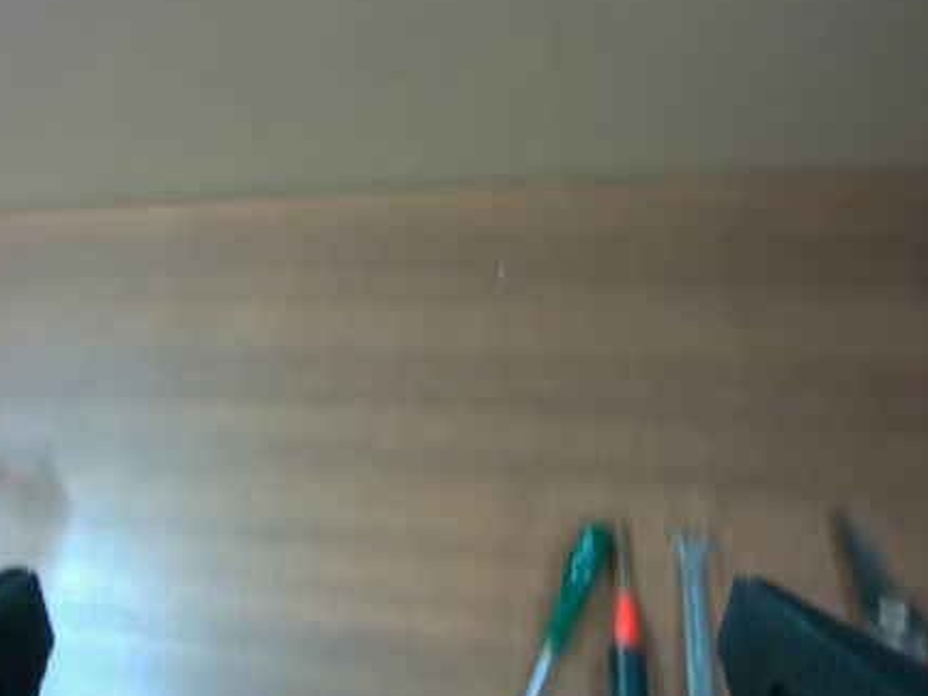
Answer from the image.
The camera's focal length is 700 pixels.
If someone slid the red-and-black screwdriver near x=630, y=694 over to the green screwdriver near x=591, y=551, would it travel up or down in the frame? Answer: up
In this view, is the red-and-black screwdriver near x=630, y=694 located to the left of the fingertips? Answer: nope
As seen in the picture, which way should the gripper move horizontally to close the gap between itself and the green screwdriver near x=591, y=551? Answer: right
